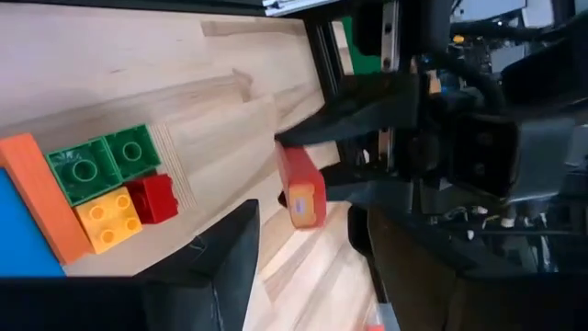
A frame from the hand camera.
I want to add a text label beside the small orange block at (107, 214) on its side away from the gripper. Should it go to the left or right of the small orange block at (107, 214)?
left

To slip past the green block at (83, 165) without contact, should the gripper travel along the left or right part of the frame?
right

